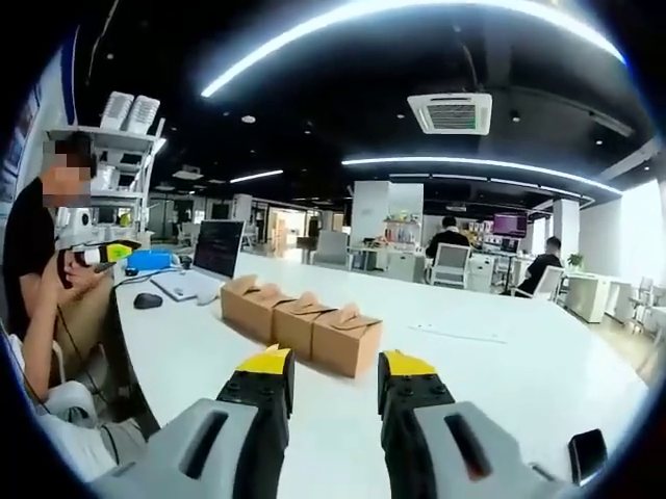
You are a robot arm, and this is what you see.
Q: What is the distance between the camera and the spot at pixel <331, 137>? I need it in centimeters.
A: About 339.4 cm
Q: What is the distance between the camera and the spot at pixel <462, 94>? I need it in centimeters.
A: About 145.1 cm
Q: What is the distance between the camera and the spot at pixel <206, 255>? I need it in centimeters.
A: About 84.8 cm
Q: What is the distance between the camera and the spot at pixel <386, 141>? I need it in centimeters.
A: About 330.6 cm
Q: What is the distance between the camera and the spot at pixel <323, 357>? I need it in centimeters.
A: About 36.4 cm
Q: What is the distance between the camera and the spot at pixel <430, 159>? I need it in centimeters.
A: About 351.0 cm
